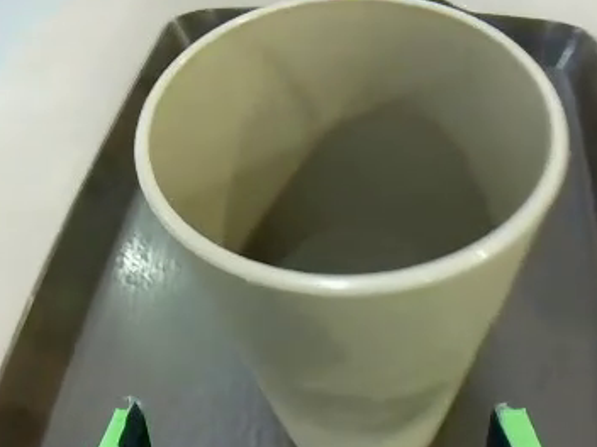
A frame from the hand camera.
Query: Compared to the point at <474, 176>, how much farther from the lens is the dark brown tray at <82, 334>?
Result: 12.2cm
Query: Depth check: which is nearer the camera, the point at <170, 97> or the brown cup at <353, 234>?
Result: The point at <170, 97>
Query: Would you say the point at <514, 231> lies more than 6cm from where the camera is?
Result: Yep
